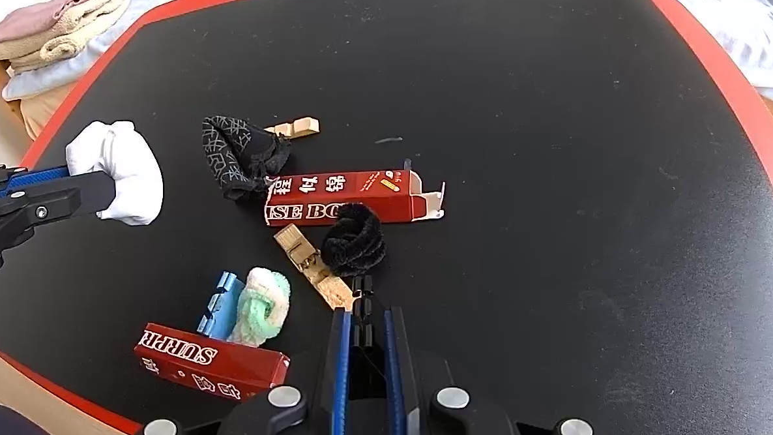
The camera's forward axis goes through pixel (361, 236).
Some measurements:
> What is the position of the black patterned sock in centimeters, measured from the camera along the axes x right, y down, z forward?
[-6.4, -3.3, 19.0]
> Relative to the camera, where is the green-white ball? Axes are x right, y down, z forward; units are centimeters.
[-4.2, 3.6, 16.8]
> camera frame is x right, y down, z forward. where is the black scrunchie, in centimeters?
[-0.4, 0.9, 17.2]
